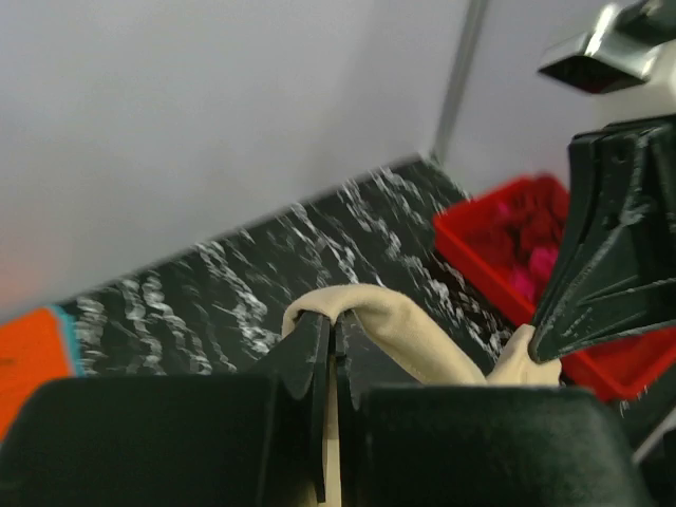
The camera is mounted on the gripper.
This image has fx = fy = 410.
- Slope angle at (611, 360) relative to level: 6°
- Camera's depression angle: 49°
